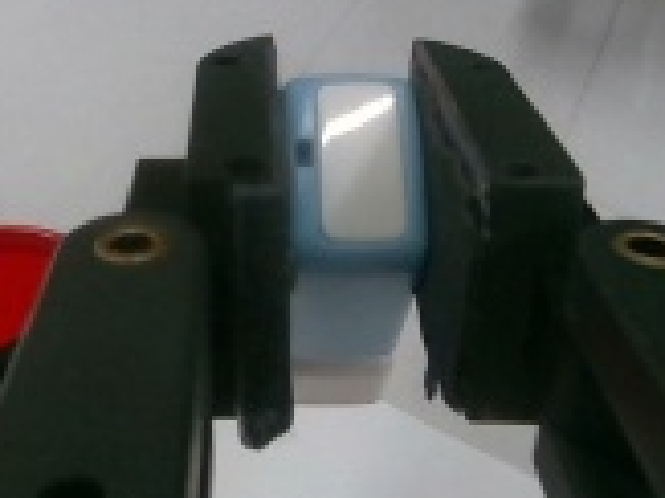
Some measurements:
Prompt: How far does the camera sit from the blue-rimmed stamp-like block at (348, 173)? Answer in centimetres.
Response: Roughly 10.2cm from the viewpoint.

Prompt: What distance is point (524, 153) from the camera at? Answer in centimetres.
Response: Depth: 8.9cm.

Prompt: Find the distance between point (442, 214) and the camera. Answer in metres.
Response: 0.096m or so.

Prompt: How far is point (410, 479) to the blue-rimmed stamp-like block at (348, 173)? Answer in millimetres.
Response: Looks like 142mm.

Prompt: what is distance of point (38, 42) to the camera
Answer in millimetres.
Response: I'd say 295mm.

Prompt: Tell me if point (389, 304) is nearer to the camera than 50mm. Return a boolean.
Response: False

